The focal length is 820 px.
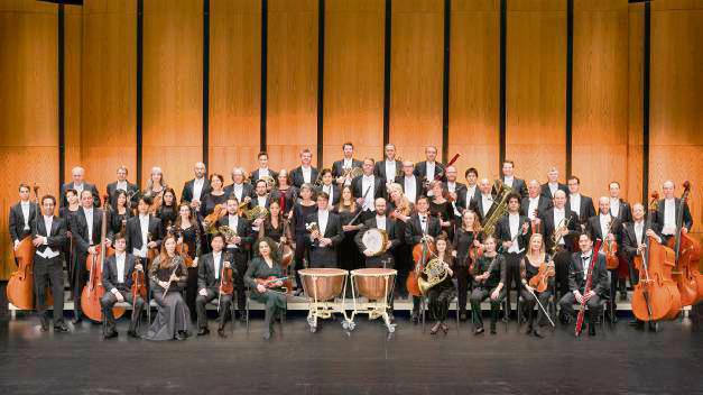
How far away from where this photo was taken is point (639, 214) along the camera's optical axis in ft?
24.3

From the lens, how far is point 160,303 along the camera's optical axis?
6859 mm

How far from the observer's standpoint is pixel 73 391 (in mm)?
5328

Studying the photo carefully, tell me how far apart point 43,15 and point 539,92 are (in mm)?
5872

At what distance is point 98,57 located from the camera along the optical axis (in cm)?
974

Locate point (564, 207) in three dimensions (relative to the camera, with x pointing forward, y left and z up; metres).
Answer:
(7.64, -1.98, -0.09)

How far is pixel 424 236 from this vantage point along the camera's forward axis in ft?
23.6

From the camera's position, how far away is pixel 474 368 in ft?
19.3

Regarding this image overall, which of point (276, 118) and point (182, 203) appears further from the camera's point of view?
point (276, 118)

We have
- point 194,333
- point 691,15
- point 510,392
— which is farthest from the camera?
point 691,15

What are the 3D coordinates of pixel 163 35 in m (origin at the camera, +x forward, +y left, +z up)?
(9.75, 2.24, 1.92)

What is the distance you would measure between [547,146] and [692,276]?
2753 mm

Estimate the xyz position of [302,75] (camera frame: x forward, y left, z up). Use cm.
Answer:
(976, 59, 145)

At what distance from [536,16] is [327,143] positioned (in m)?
2.87

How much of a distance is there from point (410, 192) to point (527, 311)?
1.72m

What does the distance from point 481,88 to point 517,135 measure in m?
0.70

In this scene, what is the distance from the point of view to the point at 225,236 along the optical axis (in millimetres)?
7457

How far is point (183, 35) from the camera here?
32.0 feet

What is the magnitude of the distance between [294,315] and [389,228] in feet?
3.95

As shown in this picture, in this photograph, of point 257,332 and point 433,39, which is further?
point 433,39

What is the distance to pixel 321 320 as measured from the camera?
7.36 meters

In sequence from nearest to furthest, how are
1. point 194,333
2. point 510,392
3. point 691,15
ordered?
1. point 510,392
2. point 194,333
3. point 691,15

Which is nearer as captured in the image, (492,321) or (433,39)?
(492,321)
